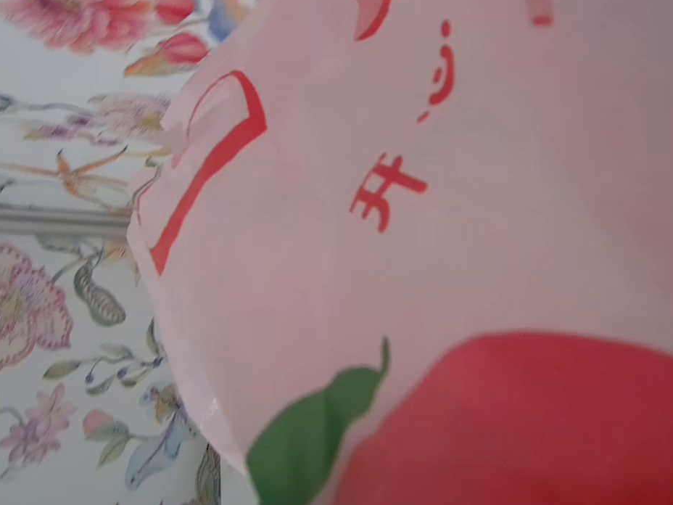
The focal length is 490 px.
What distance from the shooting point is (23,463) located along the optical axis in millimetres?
695

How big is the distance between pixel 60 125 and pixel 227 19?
0.805 ft

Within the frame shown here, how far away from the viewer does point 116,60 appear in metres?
0.368

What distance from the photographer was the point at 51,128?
1.542 ft

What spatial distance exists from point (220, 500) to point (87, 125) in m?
0.647

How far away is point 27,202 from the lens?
676 millimetres

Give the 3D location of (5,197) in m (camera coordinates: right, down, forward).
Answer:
(-0.465, -0.072, 0.648)

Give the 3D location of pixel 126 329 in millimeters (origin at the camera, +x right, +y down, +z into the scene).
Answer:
(-344, 113, 797)

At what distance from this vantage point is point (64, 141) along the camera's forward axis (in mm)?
503

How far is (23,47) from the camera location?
1.107 ft

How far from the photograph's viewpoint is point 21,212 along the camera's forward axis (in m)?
0.689

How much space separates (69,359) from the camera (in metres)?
0.741

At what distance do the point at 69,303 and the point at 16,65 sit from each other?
0.467 metres

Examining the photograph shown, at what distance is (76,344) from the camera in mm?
749

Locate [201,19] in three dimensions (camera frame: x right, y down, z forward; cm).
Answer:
(-10.0, -16.0, 33.1)
